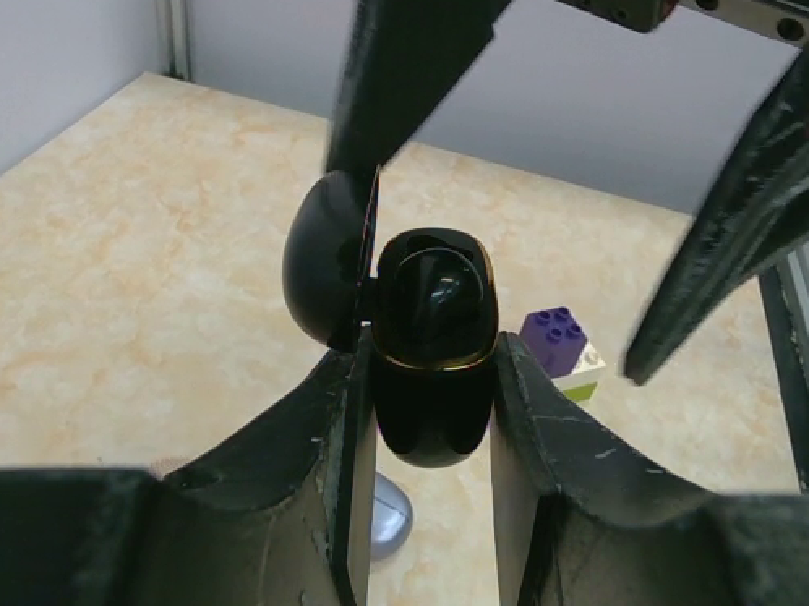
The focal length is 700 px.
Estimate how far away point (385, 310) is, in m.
0.123
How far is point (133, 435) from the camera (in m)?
0.450
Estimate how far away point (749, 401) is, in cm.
56.1
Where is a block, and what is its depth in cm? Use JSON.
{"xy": [550, 332], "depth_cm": 47.3}
